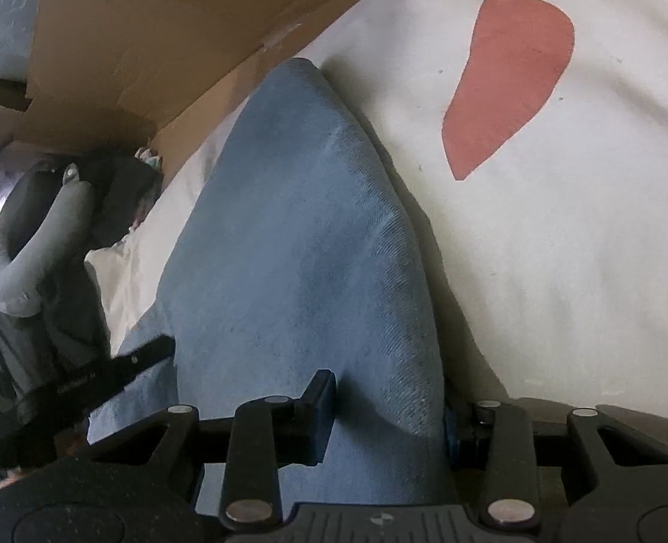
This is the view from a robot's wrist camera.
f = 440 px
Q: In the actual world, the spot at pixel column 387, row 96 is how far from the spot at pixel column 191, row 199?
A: 9.3 inches.
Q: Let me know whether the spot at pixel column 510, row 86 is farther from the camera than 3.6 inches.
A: Yes.
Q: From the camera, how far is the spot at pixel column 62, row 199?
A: 23.4 inches.
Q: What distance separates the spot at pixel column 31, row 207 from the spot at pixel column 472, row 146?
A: 30.7 inches.
